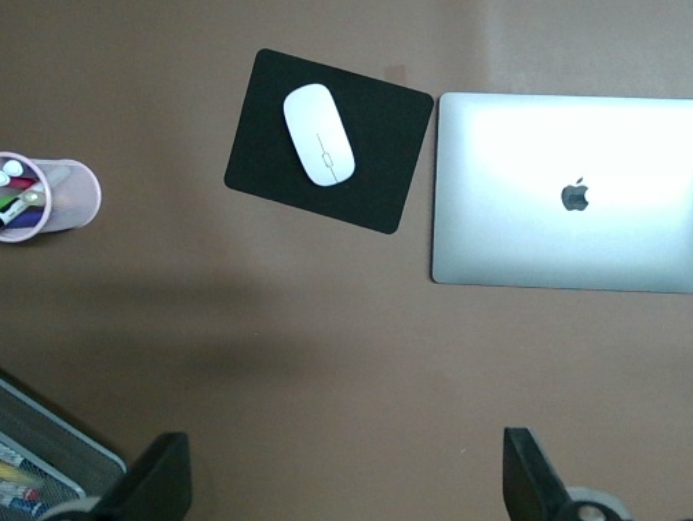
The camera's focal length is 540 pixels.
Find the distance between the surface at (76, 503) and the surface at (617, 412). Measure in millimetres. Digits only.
619
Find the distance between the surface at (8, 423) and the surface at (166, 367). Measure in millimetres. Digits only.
184
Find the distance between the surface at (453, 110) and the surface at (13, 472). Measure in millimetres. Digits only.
641
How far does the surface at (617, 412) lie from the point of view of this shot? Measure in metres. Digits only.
0.601
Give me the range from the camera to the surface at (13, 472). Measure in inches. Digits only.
25.1
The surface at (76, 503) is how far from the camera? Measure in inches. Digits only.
24.4
